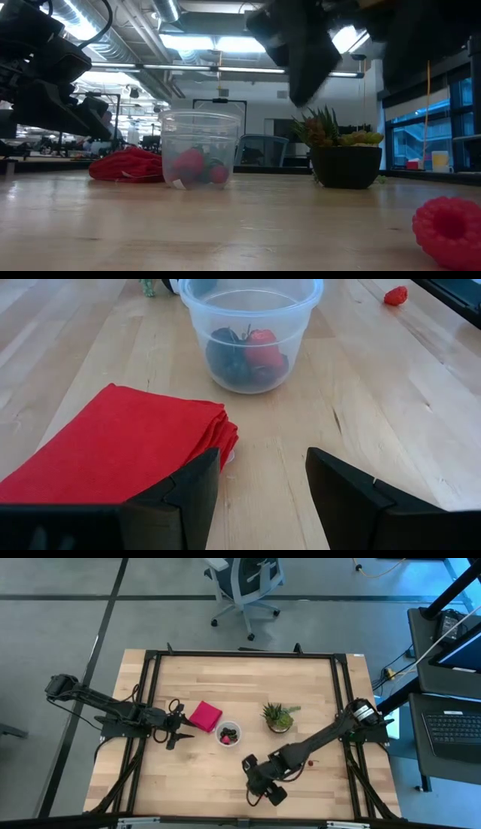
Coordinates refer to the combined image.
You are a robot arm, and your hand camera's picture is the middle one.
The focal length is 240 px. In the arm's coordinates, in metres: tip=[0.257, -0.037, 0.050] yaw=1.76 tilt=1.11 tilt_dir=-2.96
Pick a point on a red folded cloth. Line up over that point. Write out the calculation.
Red folded cloth: at (121, 452)
Going straight down, the gripper lands at: (258, 513)
Gap right in the image ≈ -0.083 m
Gap up in the image ≈ 0.023 m
Image right, in the arm's axes = (cos(yaw), sin(yaw)) = (cos(1.76), sin(1.76)) = (-0.188, 0.982)
Image up, in the arm's axes = (-sin(yaw), cos(yaw)) = (-0.982, -0.188)
Move = gap right × image right + gap up × image up = -0.083 × (-0.188, 0.982) + 0.023 × (-0.982, -0.188) = (-0.007, -0.086) m
New position = tip + move = (0.257, -0.037) + (-0.007, -0.086) = (0.250, -0.123) m
Length of the move = √((-0.007)² + (-0.086)²) = 0.086 m
Lined up to begin with (within 0.02 m)? 0.086 ≥ 0.02, so no
